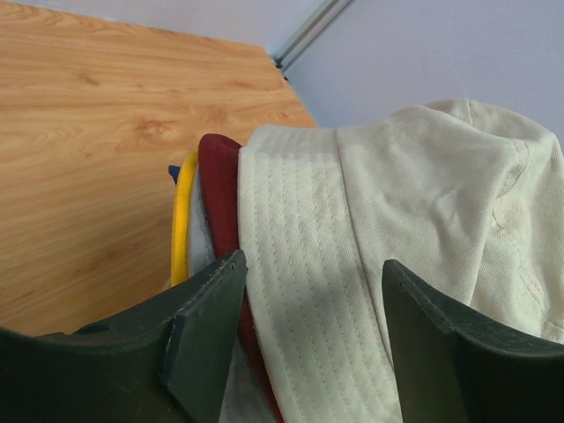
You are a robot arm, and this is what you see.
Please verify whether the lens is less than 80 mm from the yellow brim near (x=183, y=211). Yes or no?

No.

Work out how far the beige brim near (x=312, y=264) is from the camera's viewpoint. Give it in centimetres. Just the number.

16.0

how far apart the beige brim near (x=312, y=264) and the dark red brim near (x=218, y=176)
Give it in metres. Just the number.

0.057

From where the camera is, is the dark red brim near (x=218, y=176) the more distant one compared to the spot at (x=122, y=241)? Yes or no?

No.

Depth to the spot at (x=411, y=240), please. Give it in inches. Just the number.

6.5

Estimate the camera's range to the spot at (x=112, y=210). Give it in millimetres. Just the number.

330

